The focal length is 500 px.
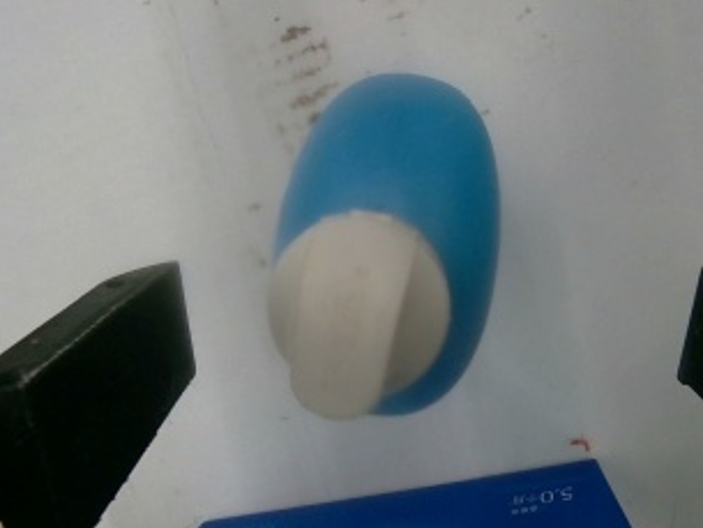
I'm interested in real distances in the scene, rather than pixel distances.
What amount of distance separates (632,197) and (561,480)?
0.15 meters

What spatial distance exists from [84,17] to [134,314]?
28.2cm

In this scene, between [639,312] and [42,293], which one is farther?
[42,293]

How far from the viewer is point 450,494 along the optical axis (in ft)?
0.90

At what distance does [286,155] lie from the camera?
0.28 meters

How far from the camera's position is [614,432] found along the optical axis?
0.27 meters

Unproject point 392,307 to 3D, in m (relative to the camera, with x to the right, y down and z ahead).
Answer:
(0.007, 0.007, 0.079)

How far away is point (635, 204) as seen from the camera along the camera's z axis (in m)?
0.25

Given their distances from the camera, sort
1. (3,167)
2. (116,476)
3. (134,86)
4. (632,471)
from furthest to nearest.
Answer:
(3,167)
(134,86)
(632,471)
(116,476)

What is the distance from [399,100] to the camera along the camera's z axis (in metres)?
0.11

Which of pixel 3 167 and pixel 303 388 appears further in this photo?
pixel 3 167

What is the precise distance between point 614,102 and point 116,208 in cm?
28.2

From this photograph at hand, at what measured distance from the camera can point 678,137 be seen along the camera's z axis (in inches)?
9.40

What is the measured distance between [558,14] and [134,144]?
240mm

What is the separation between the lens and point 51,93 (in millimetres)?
300

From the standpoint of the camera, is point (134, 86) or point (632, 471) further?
point (134, 86)

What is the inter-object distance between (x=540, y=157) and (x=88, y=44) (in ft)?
0.85

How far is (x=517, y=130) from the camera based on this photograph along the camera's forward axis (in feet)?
0.83

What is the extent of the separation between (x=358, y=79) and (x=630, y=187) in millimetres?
152

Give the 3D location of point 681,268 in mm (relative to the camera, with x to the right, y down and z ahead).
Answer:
(171, 2, 247)

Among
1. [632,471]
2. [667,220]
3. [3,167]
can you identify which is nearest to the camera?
[667,220]

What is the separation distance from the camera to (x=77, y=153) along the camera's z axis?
30.3cm

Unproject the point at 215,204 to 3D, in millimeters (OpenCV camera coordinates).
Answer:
(-77, -34, 292)
